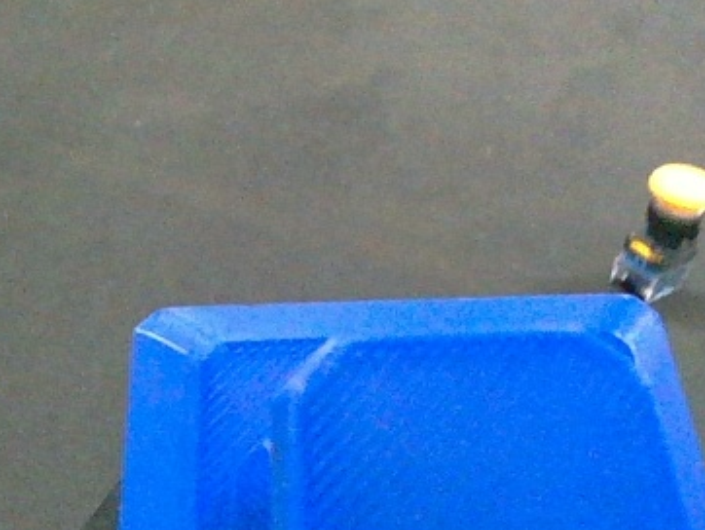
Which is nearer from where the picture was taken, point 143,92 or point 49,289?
point 49,289

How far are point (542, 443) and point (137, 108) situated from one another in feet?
2.18

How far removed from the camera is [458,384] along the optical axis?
0.216 feet

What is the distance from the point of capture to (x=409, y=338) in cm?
6.7

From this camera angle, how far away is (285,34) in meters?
0.83

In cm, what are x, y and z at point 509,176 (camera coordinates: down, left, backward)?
(-6.9, -12.2, -62.8)

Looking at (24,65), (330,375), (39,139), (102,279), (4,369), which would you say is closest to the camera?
(330,375)

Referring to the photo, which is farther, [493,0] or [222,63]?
[493,0]

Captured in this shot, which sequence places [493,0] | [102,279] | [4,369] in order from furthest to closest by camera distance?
[493,0] → [102,279] → [4,369]

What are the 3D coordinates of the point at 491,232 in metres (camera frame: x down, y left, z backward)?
(-0.022, -0.096, -0.559)

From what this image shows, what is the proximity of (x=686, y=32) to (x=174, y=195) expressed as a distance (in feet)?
2.16

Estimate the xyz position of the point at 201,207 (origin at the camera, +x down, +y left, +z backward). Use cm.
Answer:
(-4.1, 10.8, -55.9)

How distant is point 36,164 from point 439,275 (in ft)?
1.05

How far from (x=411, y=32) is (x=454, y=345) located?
0.84 metres

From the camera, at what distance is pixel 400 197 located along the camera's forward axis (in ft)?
1.93

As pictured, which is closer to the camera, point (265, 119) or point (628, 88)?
point (265, 119)

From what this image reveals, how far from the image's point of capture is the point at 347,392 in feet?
0.21

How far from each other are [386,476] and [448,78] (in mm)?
742

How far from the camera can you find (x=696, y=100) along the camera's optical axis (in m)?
0.78

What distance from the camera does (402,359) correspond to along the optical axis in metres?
0.07

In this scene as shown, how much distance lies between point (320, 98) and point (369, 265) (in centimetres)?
25.5

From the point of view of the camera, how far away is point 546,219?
579mm

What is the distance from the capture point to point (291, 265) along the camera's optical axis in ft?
1.68
